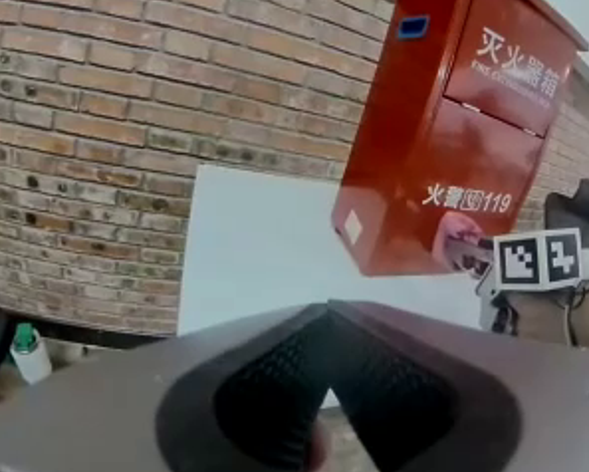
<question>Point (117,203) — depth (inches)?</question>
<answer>29.8</answer>
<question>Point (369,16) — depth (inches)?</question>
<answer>24.3</answer>
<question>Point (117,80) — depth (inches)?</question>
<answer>23.1</answer>
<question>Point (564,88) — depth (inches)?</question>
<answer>15.1</answer>
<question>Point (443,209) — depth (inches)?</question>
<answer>18.0</answer>
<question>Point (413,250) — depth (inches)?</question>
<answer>19.4</answer>
